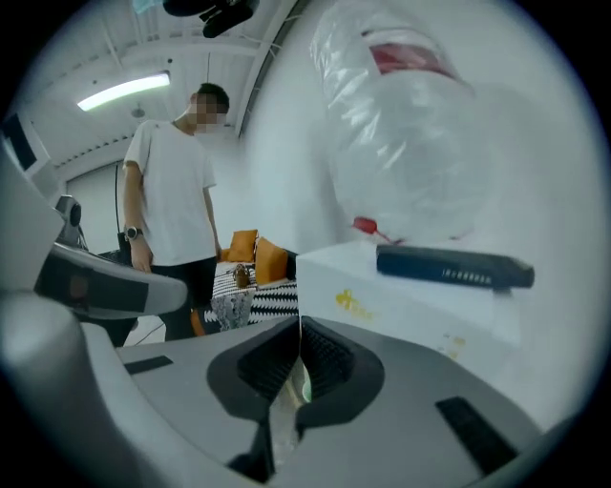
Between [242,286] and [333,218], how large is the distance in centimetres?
90.4

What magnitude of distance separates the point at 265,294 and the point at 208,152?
9.246 feet

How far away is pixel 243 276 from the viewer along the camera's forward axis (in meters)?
1.117

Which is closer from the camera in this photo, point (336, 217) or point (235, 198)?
point (336, 217)

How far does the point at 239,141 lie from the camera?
7.447 ft

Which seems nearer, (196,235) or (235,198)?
(196,235)

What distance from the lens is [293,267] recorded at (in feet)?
2.922

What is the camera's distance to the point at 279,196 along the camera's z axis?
1139 millimetres

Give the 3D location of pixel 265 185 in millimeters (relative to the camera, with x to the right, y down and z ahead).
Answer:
(-401, -605, 1384)

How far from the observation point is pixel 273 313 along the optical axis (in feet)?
2.040

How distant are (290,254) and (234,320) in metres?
0.592

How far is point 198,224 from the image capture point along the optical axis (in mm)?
594

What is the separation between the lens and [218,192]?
2.087m

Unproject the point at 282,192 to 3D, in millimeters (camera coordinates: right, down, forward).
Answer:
(-180, -412, 1084)

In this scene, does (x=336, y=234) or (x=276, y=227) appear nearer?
(x=336, y=234)

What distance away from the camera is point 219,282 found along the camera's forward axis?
1.180 m

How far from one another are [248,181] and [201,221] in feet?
5.457
